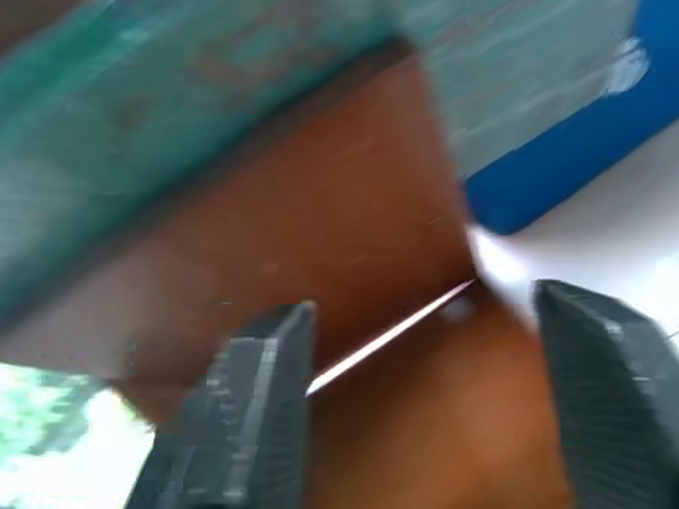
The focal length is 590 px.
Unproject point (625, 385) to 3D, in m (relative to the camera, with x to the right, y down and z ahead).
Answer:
(0.034, 0.016, 0.066)

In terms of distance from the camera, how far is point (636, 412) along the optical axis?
63 mm

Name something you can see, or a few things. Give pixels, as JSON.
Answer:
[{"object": "reddish-brown wooden bookshelf", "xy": [387, 413]}, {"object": "teal book", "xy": [182, 118]}]

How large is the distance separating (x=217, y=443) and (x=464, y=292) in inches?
11.81

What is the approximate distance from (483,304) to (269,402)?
276 mm

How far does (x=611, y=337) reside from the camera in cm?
7.1

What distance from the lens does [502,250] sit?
36.5cm

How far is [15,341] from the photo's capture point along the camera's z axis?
159 millimetres

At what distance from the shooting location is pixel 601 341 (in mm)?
73

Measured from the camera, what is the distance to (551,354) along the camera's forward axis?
0.309 feet

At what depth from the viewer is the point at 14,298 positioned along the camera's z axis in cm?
15.8

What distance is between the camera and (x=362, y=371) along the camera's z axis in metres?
0.346

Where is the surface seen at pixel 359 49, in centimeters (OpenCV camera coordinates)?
(0.5, -4.7, 13.6)
